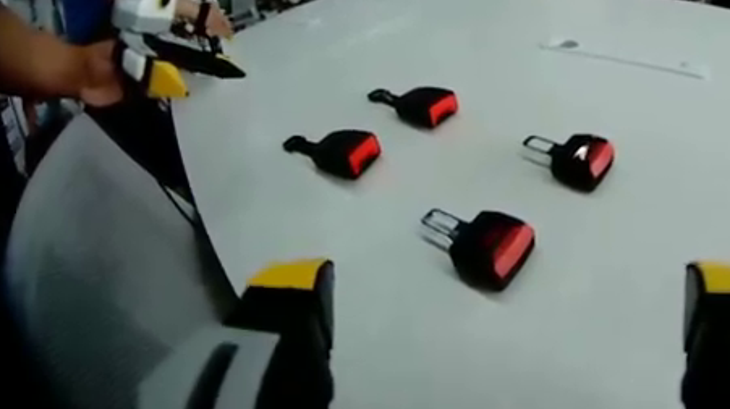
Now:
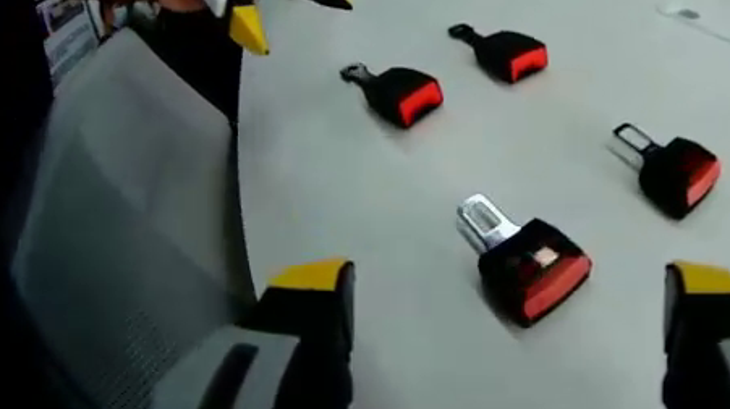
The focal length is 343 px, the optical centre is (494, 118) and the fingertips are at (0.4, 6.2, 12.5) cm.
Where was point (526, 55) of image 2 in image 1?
[440, 103]
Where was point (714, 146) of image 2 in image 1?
[604, 134]
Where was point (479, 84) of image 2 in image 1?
[406, 134]
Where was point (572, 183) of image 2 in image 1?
[500, 186]
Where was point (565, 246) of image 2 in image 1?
[512, 223]
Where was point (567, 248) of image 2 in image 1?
[514, 224]
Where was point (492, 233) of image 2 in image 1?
[453, 230]
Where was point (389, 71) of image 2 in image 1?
[328, 137]
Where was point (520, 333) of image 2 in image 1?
[495, 296]
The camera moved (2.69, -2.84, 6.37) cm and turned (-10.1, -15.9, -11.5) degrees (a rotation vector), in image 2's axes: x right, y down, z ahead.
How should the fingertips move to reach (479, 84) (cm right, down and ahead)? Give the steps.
In image 1: (406, 134)
Lens distortion: too large to triangulate
Estimated depth ≈ 33.4 cm
Right of the camera = (x - centre x) × depth / focal length = (479 - 494) × 33.4 / 343 = -1.5 cm
Down from the camera = (y - centre y) × depth / focal length = (84 - 118) × 33.4 / 343 = -3.3 cm
Offset = (right, down, depth) - fingertips = (-1.5, -3.3, 33.4) - (0.4, 6.2, 12.5) = (-1.9, -9.5, 20.9) cm
Between the fingers? no
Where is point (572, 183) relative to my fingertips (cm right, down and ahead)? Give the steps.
In image 1: (500, 186)
Lens distortion: small
With the camera's turn undone = (500, 186) rotated by (10.1, 15.9, 11.5) degrees = (589, 136)
Parallax in y = 136 - 183 = -47 px
Pixels from centre = 136 - 118 = 18 px
Depth = (focal length × move down - pixels from centre × move ahead) / parallax = (343 × (-2.84) - 18 × 6.37) / (-47) = (-974.12 - 114.66) / (-47) = -1088.78 / (-47) = 23.2 cm
Right of the camera ≈ 5.4 cm
Down from the camera ≈ 4.6 cm
Offset = (right, down, depth) - fingertips = (5.4, 4.6, 23.2) - (0.4, 6.2, 12.5) = (5.0, -1.6, 10.7) cm
Between the fingers? no
